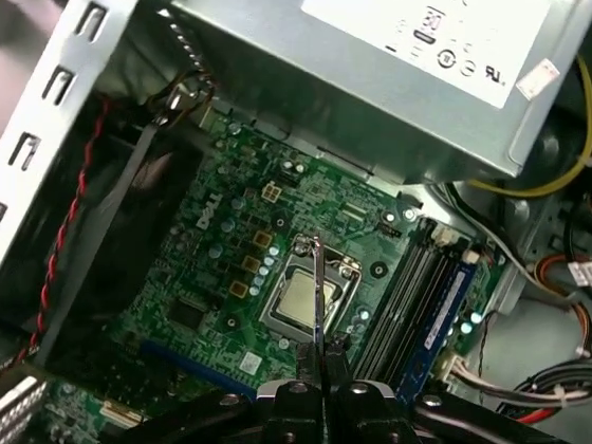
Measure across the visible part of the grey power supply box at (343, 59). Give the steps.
Real size ≈ 14.5 cm
Edge pixels: (206, 59), (573, 59)
Size in the image = 573 - 206 = 367 px
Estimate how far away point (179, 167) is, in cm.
21.6
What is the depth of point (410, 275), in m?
0.283
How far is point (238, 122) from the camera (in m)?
0.284
